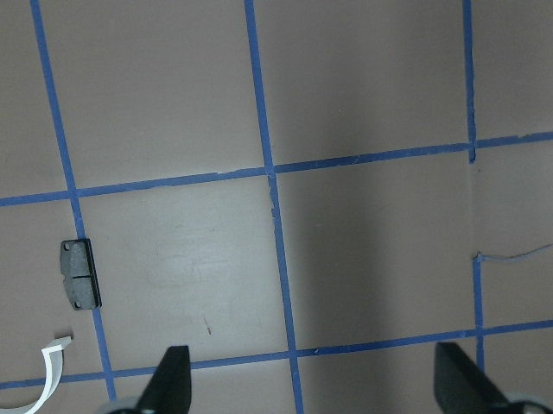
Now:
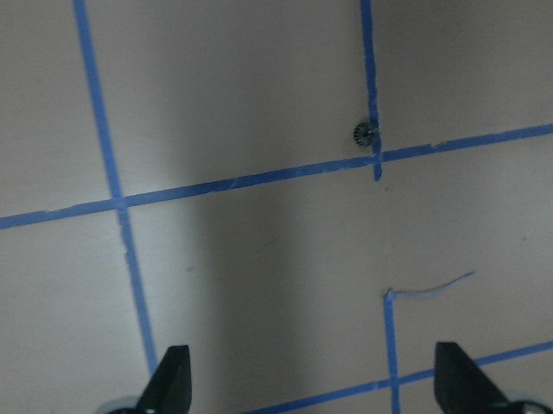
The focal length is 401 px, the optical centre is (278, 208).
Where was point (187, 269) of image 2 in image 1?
[316, 224]
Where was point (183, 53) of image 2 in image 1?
[327, 61]
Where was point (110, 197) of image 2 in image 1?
[263, 165]
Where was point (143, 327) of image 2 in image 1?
[279, 267]
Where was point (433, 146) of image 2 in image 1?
[519, 137]
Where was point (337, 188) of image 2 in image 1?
[438, 167]
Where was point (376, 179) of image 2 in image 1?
[470, 162]
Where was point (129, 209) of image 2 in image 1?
[276, 175]
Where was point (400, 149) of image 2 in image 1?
[492, 137]
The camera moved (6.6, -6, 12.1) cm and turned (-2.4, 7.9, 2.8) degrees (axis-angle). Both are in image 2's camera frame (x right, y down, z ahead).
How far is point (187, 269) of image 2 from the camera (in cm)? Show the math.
In image 1: (316, 224)
Lens distortion: small
With the camera's turn undone = (316, 224) rotated by (2.4, -7.9, -2.8) degrees = (261, 207)
Disparity in x = 261 - 187 = 74 px
Pixels from centre = 261 - 278 = -17 px
Depth = (focal length × move right - pixels from centre × move ahead) / disparity = (401 × 6.6 - (-17) × 12.1) / 74 = (2646.6 - (-205.7)) / 74 = 2852.3 / 74 = 38.5 cm
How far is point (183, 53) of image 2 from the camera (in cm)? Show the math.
In image 1: (327, 61)
Lens distortion: small
With the camera's turn undone = (327, 61) rotated by (2.4, -7.9, -2.8) degrees = (264, 42)
Disparity in x = 264 - 183 = 81 px
Pixels from centre = 264 - 278 = -14 px
Depth = (focal length × move right - pixels from centre × move ahead) / disparity = (401 × 6.6 - (-14) × 12.1) / 81 = (2646.6 - (-169.4)) / 81 = 2816 / 81 = 34.8 cm
